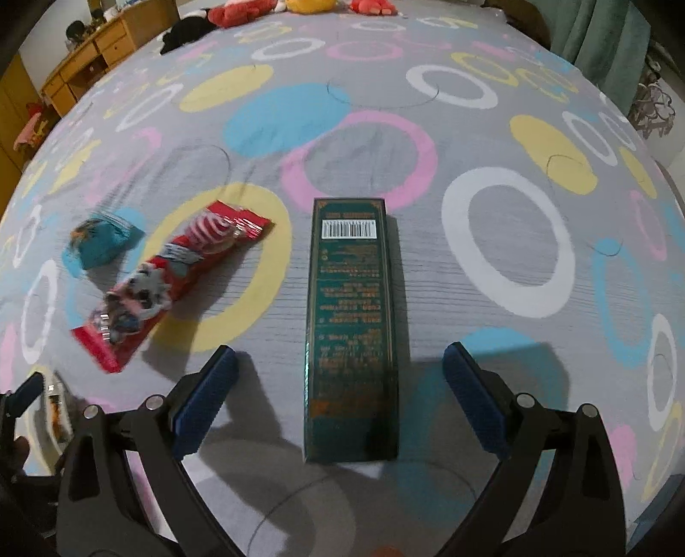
Distance from camera to pixel column 391, row 193 minus distance to pixel column 461, row 413: what is it?
Approximately 4.8 cm.
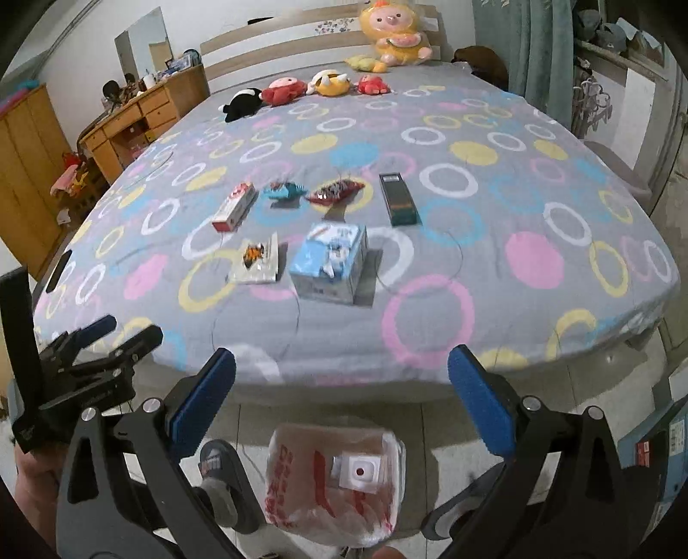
Distance from camera to pixel column 477, row 130 minus distance to pixel column 437, row 327: what is it?
Approximately 27.8 cm.
